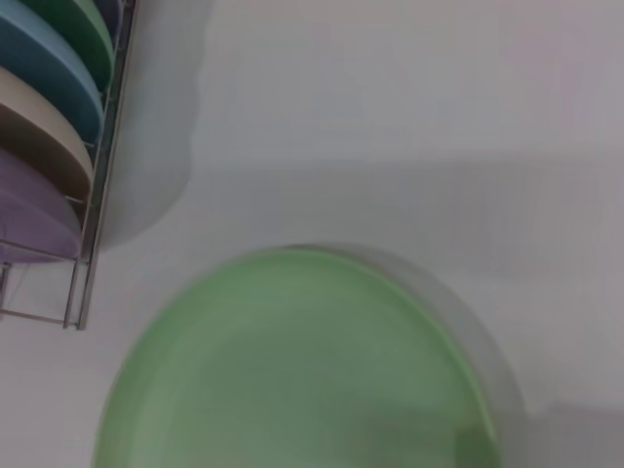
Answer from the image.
[request] depth of the surface at (46, 61)
(in mm) Number only.
[reply] 305
[request] What is the true 3D distance from the surface at (223, 344) to the tan plate @ (39, 136)? (in mm) Number only.
[reply] 138
[request] Determine whether the surface at (422, 49) is located at a distance greater than 220 millimeters from the camera. Answer yes or no.
[reply] yes
[request] the depth at the tan plate @ (39, 136)? (in mm) Number only.
[reply] 295
[request] Range to the surface at (353, 16)? (in mm) Number only.
[reply] 324
[request] What's the depth of the surface at (224, 168) in this frame? (in mm) Number only.
[reply] 337
[request] What's the depth to the surface at (223, 344)? (in mm) Number only.
[reply] 298
[request] How far back from the lens is the surface at (214, 110)? (in mm) Number only.
[reply] 353
